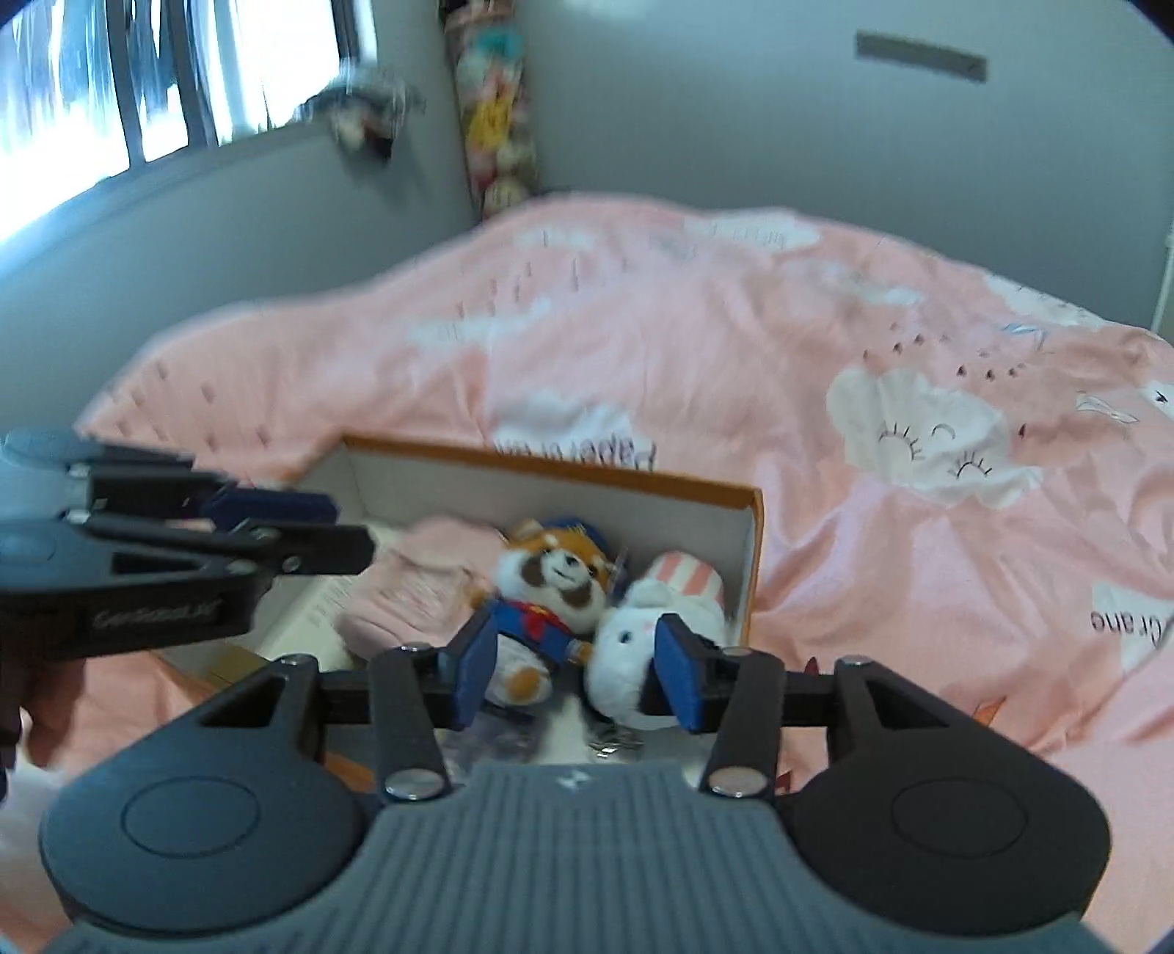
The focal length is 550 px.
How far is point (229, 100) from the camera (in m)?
1.10
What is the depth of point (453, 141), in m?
1.74
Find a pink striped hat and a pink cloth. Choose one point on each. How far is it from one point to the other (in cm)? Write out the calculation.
Pink striped hat: at (679, 571), depth ≈ 32.0 cm
Pink cloth: at (955, 445), depth ≈ 41.4 cm
Difference in the image plane ≈ 29.8 cm
Depth difference = 41.4 − 32.0 = 9.4 cm
Total distance = √(difference in the image plane² + depth difference²) = √(29.8² + 9.4²) = 31.2 cm
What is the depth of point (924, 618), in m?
0.29
